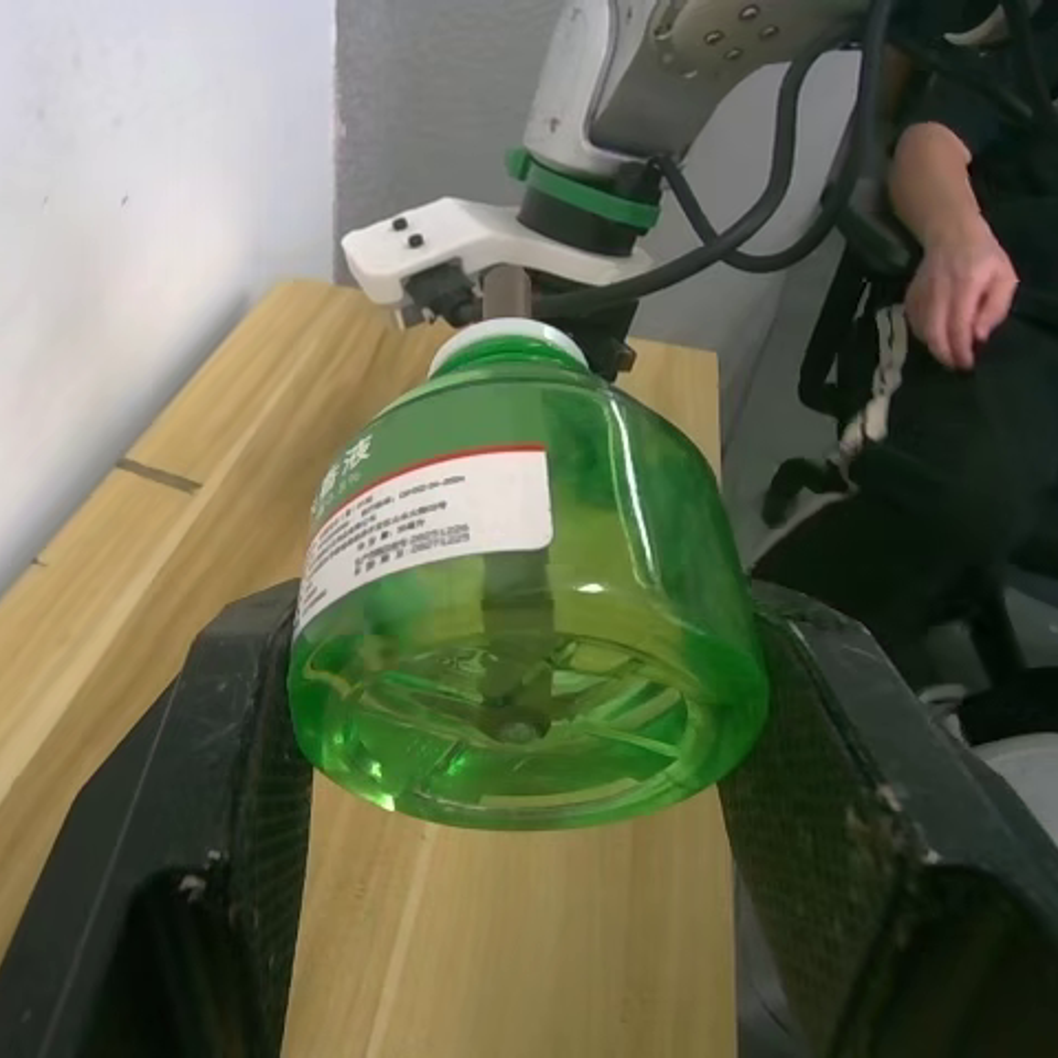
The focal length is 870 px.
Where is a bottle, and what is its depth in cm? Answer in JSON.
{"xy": [446, 600], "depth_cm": 6.6}
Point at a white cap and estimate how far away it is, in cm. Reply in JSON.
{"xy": [494, 329], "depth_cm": 10.6}
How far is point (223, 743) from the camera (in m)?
0.065
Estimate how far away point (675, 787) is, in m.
0.082
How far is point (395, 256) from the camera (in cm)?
29.8
